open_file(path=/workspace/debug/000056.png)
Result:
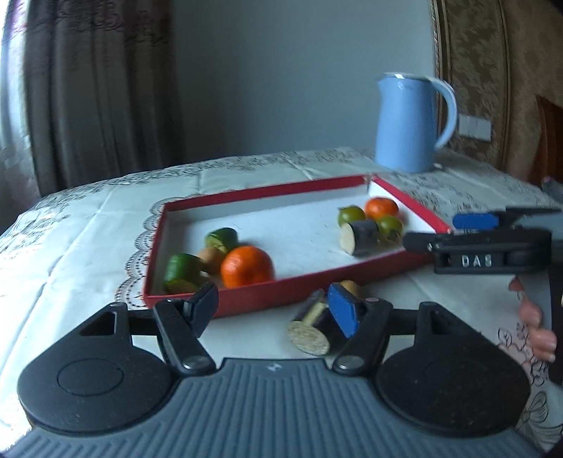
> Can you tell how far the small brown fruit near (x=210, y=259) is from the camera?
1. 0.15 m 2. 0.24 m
2
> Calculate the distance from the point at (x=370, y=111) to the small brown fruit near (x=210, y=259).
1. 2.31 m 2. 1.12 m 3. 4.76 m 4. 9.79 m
2
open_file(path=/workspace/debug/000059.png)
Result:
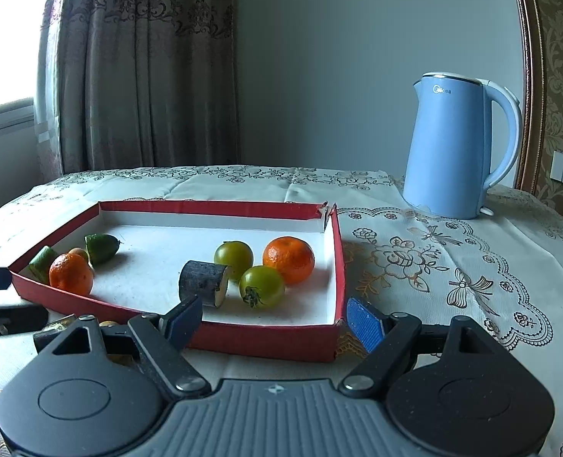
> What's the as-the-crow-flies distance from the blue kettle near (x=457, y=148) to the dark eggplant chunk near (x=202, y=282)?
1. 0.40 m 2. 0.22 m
1
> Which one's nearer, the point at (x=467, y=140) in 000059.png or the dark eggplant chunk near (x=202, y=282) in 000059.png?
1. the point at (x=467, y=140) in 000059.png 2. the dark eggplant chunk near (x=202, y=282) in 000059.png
2
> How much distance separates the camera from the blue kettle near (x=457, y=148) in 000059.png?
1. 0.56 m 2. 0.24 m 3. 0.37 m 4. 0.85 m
3
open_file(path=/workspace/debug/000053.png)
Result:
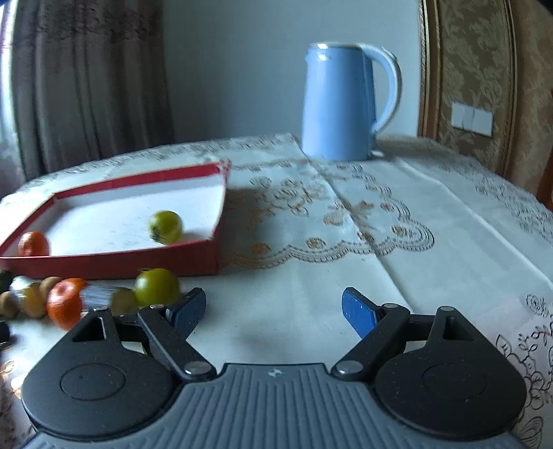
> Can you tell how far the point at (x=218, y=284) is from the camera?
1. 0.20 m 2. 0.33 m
1
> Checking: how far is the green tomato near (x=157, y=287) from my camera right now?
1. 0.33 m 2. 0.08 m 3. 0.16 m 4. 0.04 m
3
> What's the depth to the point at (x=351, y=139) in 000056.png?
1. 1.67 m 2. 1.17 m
2
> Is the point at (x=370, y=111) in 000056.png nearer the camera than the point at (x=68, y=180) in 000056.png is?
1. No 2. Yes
1
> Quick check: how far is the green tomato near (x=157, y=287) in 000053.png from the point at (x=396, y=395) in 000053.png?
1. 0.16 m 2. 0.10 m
1
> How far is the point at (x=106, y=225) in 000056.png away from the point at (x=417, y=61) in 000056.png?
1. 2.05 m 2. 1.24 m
2
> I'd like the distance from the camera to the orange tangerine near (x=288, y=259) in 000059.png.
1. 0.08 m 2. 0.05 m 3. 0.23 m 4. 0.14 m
3
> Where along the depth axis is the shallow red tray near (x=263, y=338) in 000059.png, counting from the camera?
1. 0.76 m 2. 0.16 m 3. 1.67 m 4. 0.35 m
2
